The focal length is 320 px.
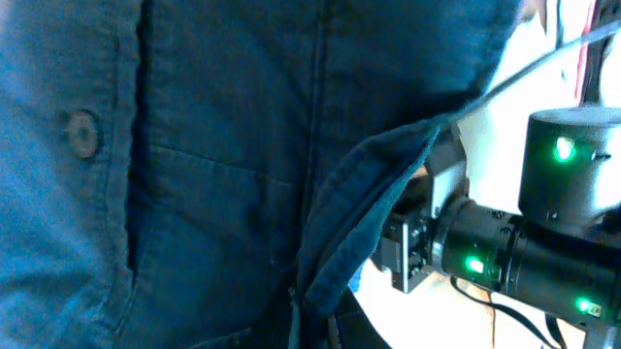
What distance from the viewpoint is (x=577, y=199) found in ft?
0.496

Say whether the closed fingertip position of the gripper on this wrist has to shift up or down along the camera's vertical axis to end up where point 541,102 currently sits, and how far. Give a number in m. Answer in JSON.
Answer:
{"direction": "up", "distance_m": 0.143}

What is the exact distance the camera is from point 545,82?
0.466 meters

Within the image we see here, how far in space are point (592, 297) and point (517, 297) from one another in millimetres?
36

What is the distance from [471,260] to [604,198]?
7.9cm

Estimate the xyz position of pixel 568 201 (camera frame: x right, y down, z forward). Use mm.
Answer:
(125, 13, 153)

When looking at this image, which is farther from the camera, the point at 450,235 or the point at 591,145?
the point at 450,235

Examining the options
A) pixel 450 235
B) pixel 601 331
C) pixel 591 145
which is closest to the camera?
pixel 591 145

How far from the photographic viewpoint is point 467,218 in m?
0.212

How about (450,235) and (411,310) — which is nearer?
(450,235)

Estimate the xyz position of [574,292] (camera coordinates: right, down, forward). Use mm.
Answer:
(139, 62, 166)

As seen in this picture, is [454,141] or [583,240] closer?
[583,240]

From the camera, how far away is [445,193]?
0.742 ft

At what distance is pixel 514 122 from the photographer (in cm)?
43.2

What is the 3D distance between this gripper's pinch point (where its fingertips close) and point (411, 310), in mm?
372

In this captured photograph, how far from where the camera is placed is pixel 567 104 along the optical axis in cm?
51.4

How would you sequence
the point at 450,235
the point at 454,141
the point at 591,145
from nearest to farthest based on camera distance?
the point at 591,145, the point at 450,235, the point at 454,141

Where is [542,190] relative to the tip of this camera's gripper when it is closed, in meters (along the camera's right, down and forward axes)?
(0.119, -0.026, 0.065)

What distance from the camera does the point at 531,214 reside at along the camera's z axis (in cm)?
16.8

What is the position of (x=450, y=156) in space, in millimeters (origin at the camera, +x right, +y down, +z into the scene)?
(100, -14, 229)

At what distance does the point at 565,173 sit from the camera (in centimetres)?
15.1

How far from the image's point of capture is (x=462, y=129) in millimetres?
371

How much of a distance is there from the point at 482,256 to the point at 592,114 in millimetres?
97

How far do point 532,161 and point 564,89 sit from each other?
46.4 centimetres

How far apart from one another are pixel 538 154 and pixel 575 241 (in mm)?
56
